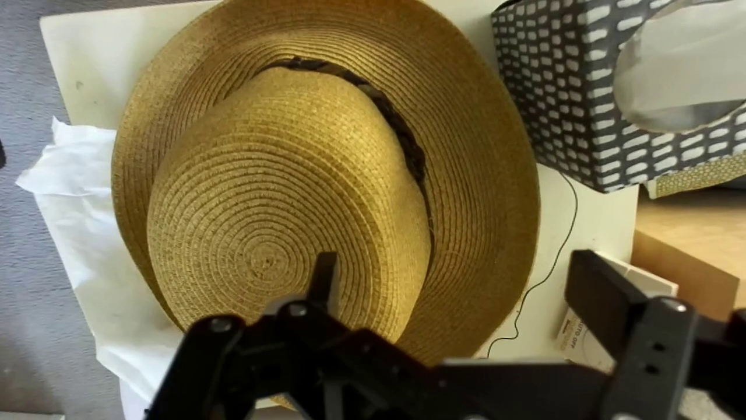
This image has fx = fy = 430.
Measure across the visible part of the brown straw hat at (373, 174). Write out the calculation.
Actual span ~ 29.9 cm
Opposite edges: (117, 137), (538, 199)
Span in the image = sqrt((538 - 117)**2 + (199 - 137)**2) = 426 px
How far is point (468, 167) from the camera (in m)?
0.301
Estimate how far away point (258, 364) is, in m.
0.111
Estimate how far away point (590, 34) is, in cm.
21.1
